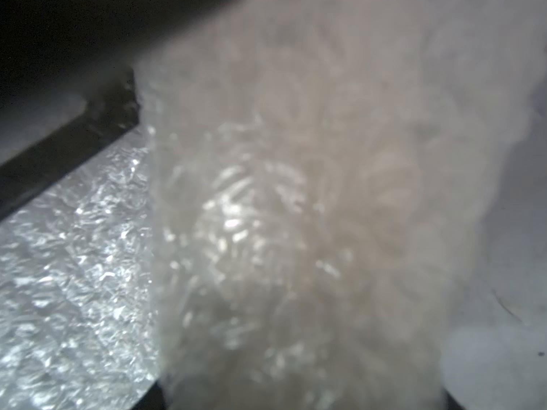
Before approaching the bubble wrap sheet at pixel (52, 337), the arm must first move 0.112 meters to the left and 0.016 meters down.
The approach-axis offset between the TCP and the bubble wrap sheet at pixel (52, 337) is 0.009 meters.
